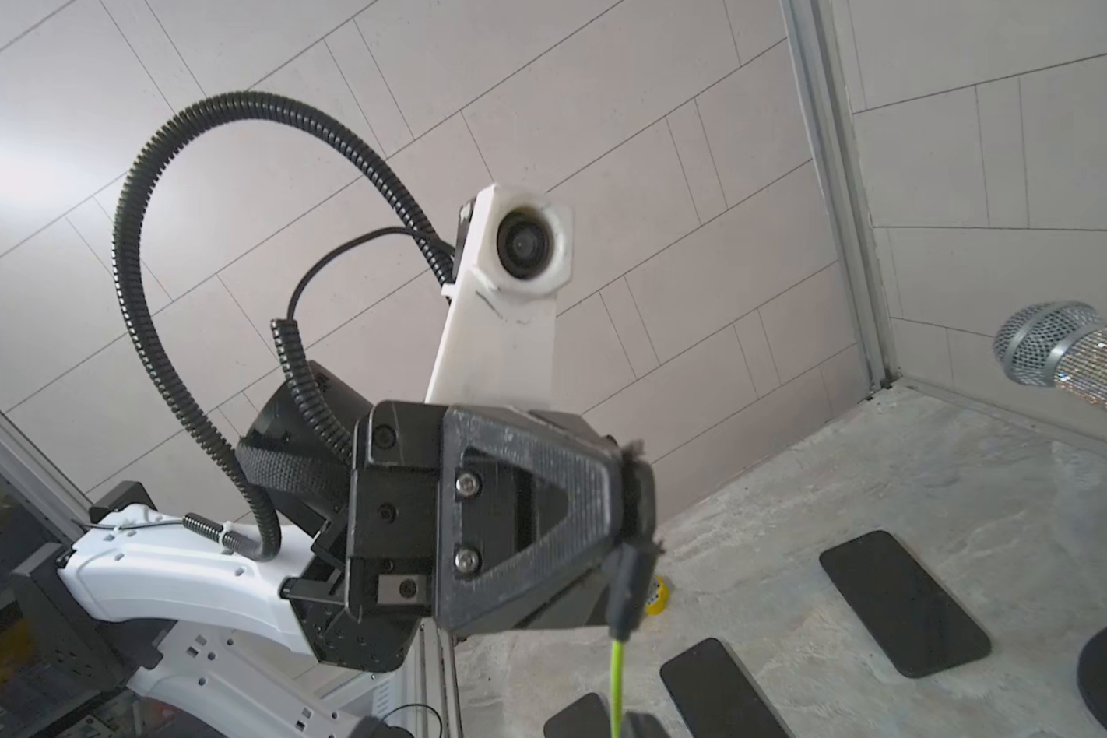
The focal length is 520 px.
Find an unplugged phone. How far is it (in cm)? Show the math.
Position in the image: (917, 622)
Edges: (868, 631), (935, 580)
Apparent size = sqrt((935 - 868)^2 + (631 - 580)^2) = 84 px
Physical size ≈ 7.7 cm
Distance from the camera = focal length * physical size / apparent size = 520 * 7.7 / 84 = 47.7 cm
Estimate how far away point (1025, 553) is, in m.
0.477
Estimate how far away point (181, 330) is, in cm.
62.8
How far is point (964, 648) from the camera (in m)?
0.436
